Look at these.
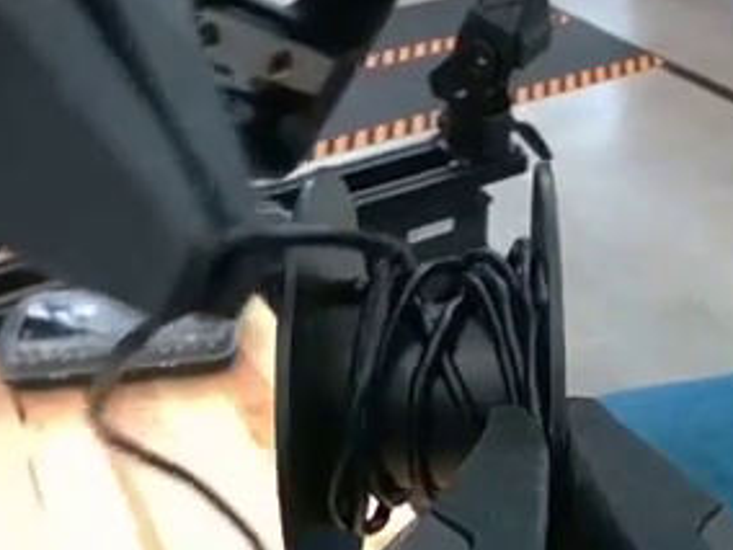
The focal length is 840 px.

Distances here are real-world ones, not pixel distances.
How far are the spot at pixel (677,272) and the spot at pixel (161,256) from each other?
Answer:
About 190.5 cm.
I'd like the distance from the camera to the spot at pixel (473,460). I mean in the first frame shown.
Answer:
About 8.4 cm.
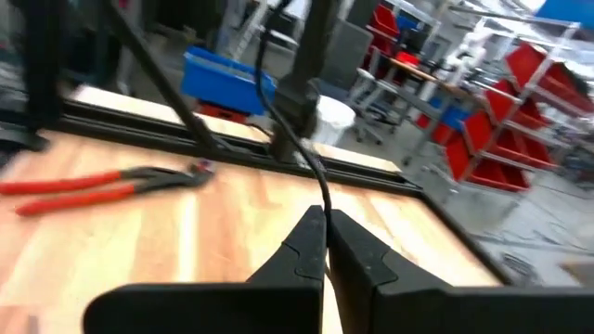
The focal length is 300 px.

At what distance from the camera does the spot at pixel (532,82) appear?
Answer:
About 246.0 cm.
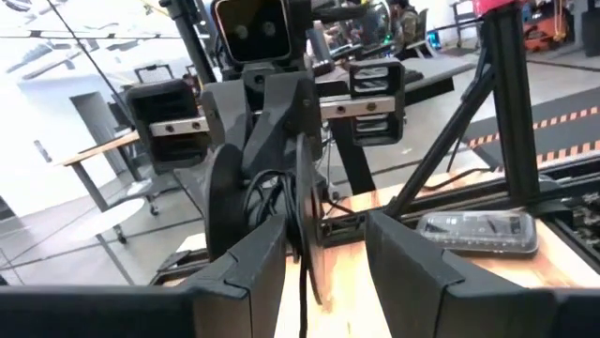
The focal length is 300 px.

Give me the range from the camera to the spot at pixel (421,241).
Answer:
About 7.8 cm.
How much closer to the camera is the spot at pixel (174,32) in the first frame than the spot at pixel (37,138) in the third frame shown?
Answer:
454.1 cm.
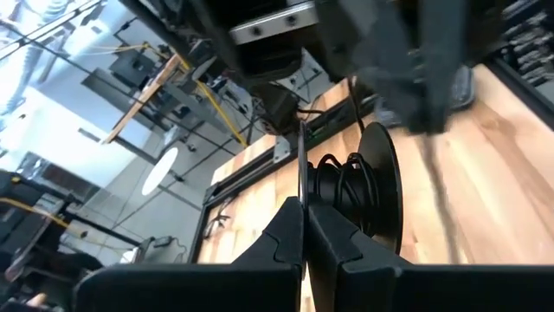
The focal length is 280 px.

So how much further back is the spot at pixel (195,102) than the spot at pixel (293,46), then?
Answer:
About 273.2 cm.
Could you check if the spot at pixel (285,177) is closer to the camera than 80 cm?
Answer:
Yes.
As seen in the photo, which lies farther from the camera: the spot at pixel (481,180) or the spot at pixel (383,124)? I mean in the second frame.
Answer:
The spot at pixel (383,124).
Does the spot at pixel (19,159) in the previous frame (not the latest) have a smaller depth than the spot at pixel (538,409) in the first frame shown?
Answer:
No.
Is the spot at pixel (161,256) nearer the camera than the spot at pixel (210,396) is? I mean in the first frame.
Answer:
Yes.
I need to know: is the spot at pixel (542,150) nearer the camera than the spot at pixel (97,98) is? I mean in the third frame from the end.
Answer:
No.
